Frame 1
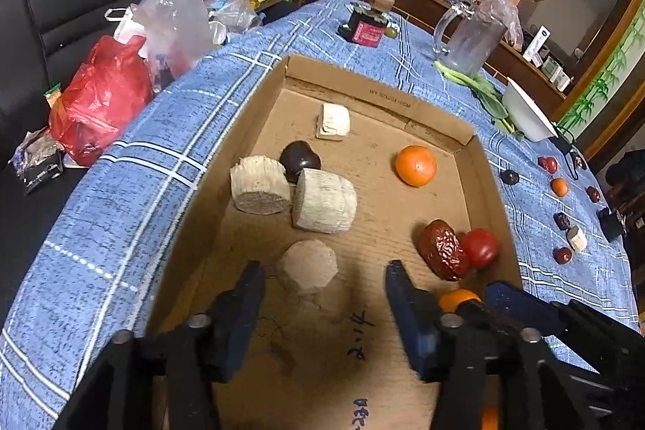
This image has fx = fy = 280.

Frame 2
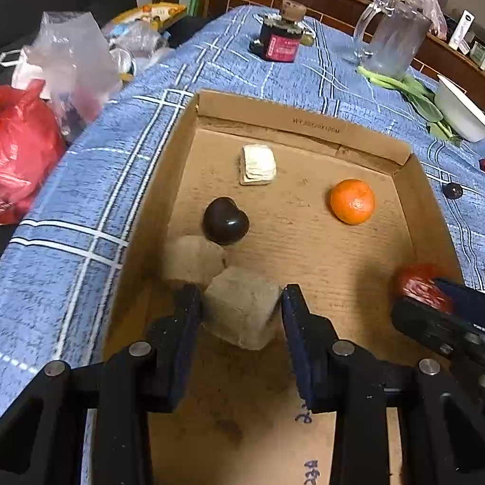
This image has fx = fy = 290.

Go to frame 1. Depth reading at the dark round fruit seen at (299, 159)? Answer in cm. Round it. about 17cm
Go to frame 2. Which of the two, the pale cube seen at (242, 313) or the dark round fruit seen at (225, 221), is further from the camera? the dark round fruit
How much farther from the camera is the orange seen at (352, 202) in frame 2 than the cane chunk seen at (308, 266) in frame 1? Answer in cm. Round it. 6cm
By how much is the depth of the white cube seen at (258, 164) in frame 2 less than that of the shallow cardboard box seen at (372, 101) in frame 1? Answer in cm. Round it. 6cm
